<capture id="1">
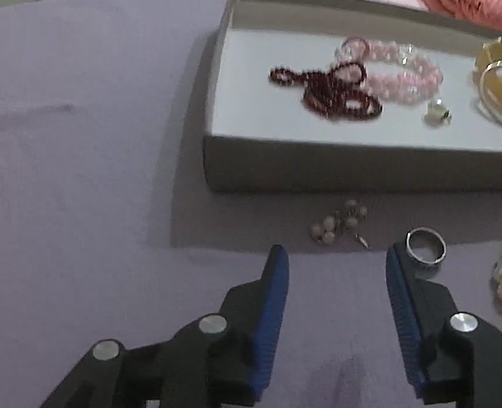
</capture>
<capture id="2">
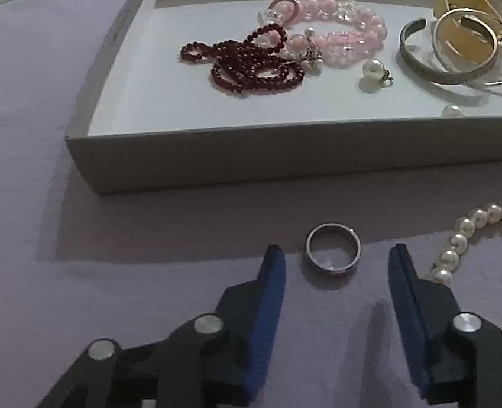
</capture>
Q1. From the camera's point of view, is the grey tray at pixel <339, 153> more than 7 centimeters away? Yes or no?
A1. yes

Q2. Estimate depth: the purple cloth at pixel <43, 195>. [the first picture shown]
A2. 17.3 centimeters

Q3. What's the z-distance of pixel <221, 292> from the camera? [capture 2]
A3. 13.2 centimeters

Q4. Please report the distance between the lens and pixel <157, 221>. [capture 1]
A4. 16.7 centimeters

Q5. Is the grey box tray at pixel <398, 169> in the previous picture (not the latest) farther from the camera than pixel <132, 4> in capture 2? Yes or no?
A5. no

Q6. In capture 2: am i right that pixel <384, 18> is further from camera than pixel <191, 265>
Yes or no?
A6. yes

